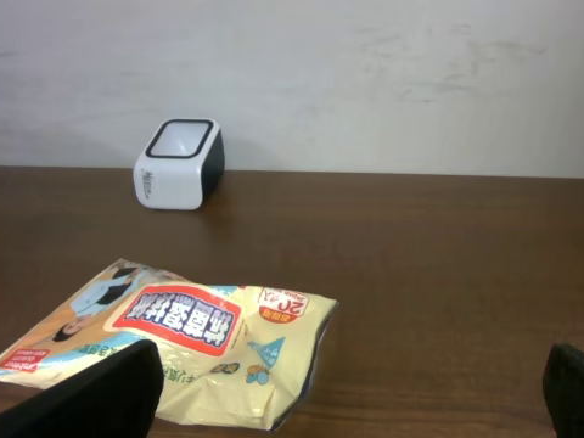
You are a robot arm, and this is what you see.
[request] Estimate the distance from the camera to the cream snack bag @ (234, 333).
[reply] approx. 288 millimetres
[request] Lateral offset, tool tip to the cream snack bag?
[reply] left: 86 millimetres
